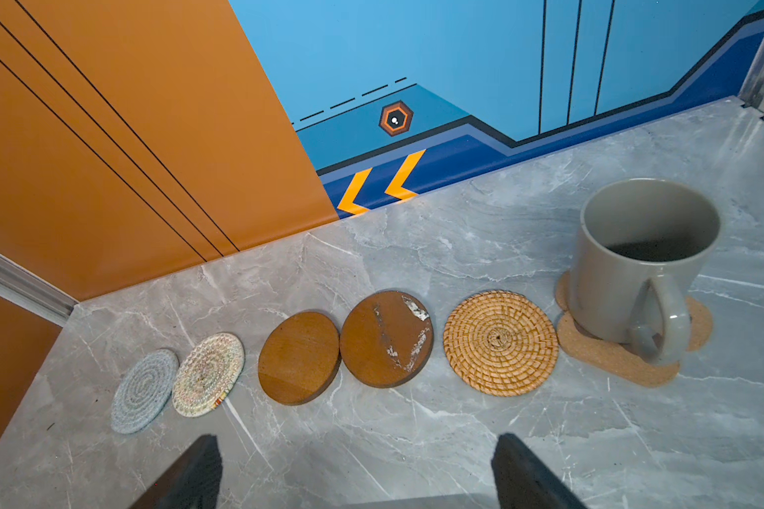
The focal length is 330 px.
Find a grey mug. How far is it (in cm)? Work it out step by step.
Location: (649, 229)
Edge pixels: (617, 341), (662, 179)
Span in the image = √((662 - 617)² + (341 - 179)²) = 168 px
Physical span ≈ 12.8 cm
Depth = focal length × physical span / span in the image = 330 × 12.8 / 168 = 25.1 cm
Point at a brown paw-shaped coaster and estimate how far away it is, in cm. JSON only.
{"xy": [602, 353], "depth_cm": 30.0}
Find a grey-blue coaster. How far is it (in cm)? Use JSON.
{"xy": [142, 392], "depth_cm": 46.3}
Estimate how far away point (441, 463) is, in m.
0.299
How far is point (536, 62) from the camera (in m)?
0.411
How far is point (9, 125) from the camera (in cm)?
43.8
